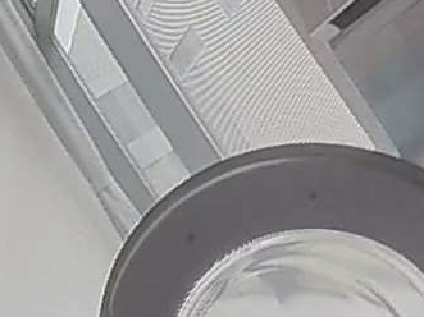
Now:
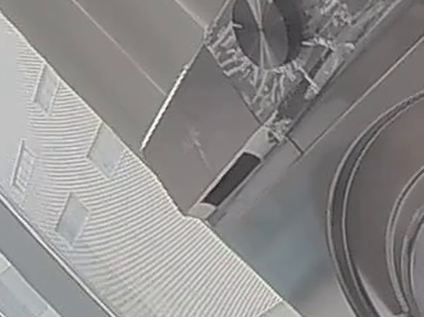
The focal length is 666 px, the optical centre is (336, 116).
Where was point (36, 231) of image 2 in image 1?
[155, 49]
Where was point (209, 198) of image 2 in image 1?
[336, 21]
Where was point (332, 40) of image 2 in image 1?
out of view
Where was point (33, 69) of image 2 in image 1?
out of view
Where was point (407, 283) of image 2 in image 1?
out of view
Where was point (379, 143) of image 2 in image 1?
out of view
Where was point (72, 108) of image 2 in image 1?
out of view
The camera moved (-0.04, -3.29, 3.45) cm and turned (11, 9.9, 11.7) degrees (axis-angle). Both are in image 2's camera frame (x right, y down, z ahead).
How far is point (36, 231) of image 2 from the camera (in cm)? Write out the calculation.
Same point in image 1: (155, 49)
Lens distortion: too large to triangulate
Depth by eye ≈ 262.4 cm
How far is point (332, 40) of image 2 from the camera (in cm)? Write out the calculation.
Same point in image 1: out of view, so can't triangulate
Depth by eye ≈ 43.3 cm
